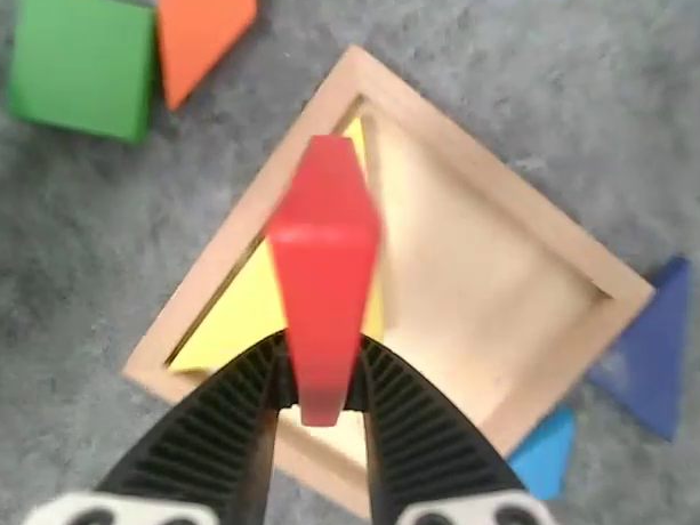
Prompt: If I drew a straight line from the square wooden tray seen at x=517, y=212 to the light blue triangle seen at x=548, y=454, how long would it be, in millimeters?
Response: 90 mm

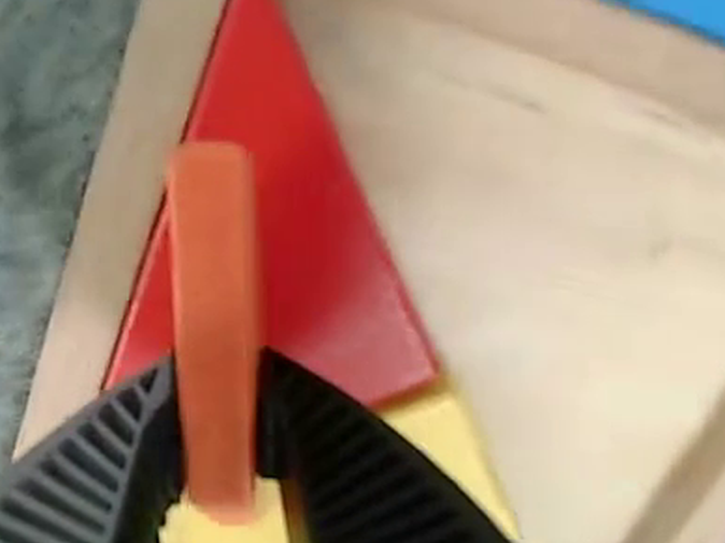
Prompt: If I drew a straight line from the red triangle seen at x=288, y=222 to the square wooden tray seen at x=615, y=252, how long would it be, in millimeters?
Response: 43 mm

